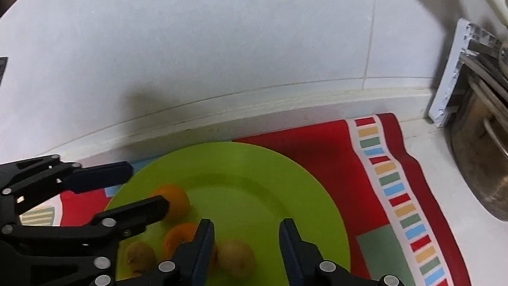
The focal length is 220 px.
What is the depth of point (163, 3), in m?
0.127
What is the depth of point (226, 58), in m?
0.175
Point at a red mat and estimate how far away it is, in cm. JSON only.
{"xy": [319, 137], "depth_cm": 21.7}
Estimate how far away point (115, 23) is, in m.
0.127
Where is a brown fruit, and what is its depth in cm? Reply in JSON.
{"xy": [237, 258], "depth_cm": 13.7}
